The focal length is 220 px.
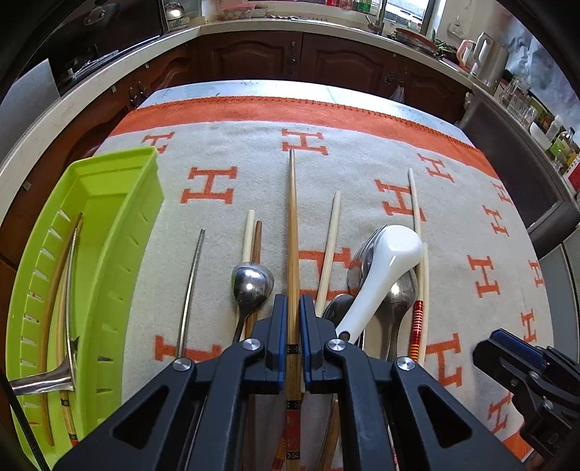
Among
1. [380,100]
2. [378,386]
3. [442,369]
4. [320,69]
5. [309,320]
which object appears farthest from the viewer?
[320,69]

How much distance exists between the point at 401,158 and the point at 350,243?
0.148 m

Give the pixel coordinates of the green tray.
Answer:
(120, 202)

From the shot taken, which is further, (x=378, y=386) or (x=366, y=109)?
(x=366, y=109)

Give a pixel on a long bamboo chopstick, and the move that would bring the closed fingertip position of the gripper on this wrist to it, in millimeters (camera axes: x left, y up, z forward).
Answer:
[292, 231], offset (-3, 44, 18)

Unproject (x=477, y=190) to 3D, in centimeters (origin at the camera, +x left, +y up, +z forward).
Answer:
(-26.9, 7.8, 22.5)

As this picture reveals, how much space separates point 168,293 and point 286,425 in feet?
0.365

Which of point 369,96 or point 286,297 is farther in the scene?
point 369,96

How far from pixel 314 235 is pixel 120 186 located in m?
0.182

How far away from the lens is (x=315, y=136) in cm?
22.7

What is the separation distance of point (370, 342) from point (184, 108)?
13.85 inches

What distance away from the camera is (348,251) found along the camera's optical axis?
0.522ft

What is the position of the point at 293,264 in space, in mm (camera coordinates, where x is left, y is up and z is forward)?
(-3, -11, 137)

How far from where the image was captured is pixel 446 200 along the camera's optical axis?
0.662 feet

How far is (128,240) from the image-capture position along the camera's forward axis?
118mm

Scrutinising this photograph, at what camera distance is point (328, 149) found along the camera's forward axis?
0.216 meters

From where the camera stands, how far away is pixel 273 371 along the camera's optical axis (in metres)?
0.070

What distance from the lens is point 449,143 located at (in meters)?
0.280

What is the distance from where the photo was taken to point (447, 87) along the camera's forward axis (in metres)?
0.563
